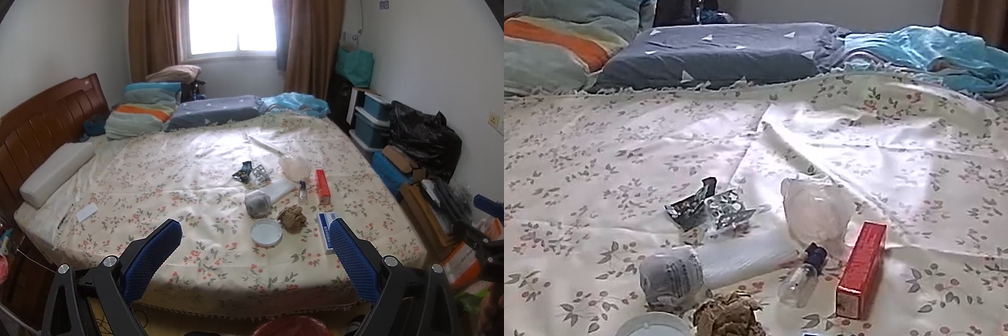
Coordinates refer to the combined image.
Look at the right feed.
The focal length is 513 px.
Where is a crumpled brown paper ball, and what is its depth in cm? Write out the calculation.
Pixel: (731, 325)
Endpoints: (697, 334), (757, 320)
Span in the image = √((757 - 697)² + (334 - 320)²) = 62 px
Real span ≈ 6.6 cm
Distance = focal length × real span / span in the image = 513 × 6.6 / 62 = 54.6 cm
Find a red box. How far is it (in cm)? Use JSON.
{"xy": [861, 269], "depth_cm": 60.4}
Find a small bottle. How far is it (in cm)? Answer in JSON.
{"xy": [804, 279], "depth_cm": 64.4}
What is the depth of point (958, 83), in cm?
116.3
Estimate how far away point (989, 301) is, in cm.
61.3
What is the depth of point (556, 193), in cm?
84.6
